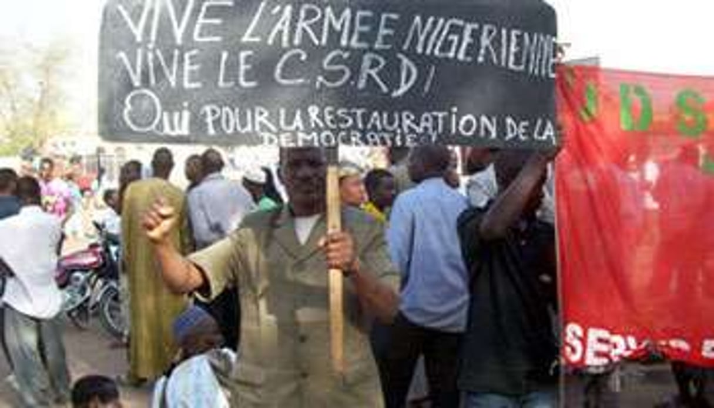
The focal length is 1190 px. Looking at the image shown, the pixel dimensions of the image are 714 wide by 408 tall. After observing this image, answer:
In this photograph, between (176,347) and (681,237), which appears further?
(176,347)

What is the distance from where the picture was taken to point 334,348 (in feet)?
11.6

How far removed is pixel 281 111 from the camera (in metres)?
3.46

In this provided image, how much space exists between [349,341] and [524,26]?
3.75ft

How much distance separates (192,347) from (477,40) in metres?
1.96

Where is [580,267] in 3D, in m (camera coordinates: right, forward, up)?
(0.91, 4.82, -0.26)

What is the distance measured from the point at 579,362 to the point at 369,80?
1831 mm

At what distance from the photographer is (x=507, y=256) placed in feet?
14.4

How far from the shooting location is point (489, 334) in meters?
4.37

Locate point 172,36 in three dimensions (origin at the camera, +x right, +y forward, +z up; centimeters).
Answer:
(-53, 342, 48)

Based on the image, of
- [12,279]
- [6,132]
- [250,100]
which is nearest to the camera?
[250,100]

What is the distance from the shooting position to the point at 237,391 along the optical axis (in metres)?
3.79

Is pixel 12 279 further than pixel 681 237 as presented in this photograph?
Yes

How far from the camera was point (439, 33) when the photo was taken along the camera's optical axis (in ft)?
11.9

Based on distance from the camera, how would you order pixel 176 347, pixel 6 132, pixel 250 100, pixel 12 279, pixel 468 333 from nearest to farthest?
pixel 250 100, pixel 468 333, pixel 176 347, pixel 12 279, pixel 6 132

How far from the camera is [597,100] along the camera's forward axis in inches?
192

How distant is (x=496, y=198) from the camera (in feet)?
14.2

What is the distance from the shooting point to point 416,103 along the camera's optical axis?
142 inches

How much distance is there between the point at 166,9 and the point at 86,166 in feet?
130

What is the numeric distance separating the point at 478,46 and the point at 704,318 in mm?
2006

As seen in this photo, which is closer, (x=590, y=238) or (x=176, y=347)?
(x=590, y=238)

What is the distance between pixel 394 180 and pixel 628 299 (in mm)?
3338

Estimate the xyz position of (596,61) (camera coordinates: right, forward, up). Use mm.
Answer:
(974, 4852, 580)
